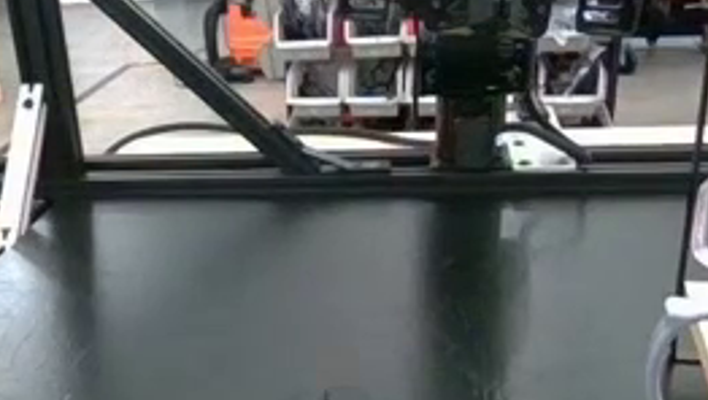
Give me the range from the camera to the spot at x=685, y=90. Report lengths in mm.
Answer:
About 3294 millimetres.
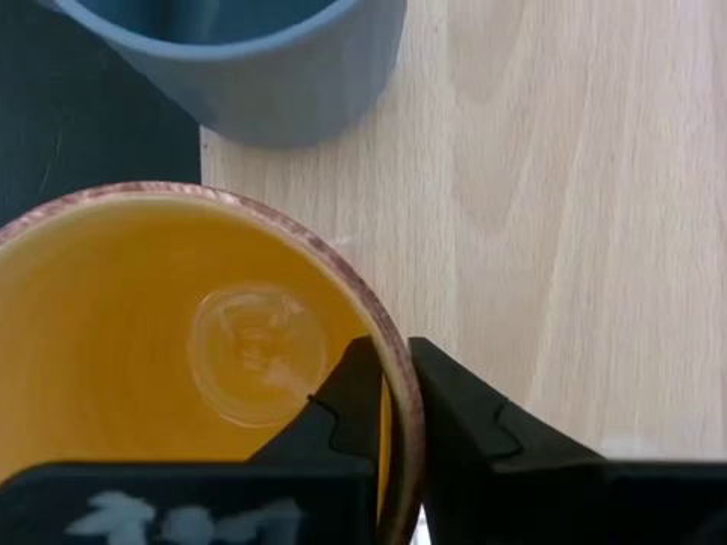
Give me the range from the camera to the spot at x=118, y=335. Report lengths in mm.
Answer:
About 123 millimetres.
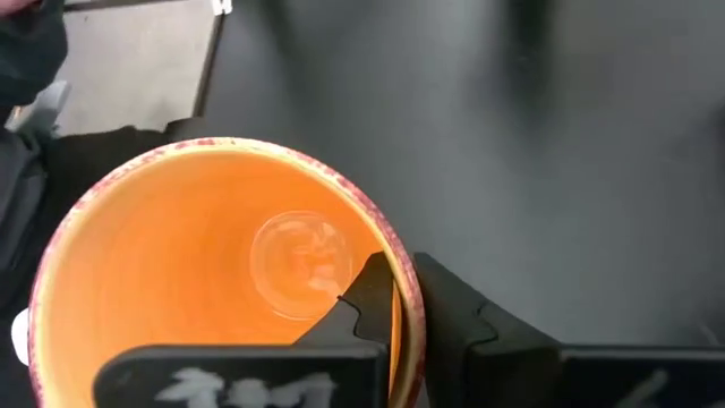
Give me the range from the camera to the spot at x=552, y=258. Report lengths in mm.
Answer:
About 257 millimetres.
